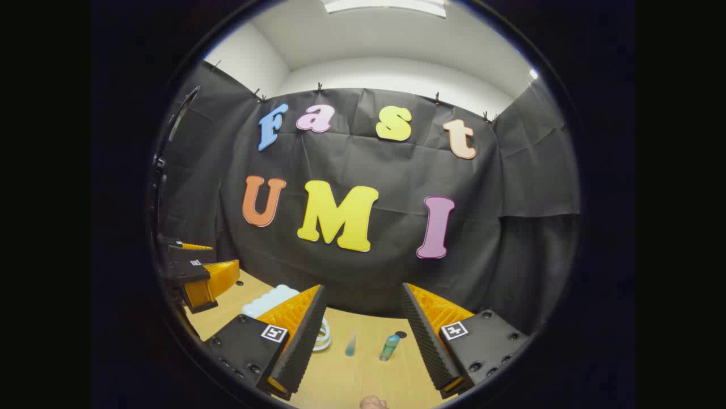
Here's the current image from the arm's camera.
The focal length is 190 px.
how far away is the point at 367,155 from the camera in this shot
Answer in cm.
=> 89 centimetres
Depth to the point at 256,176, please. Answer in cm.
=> 100 centimetres
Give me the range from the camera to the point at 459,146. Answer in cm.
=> 86 centimetres
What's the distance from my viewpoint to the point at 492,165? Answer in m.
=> 0.87 metres
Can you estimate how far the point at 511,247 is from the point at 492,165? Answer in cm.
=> 57 centimetres
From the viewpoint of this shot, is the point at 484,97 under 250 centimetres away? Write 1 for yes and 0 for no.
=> 1
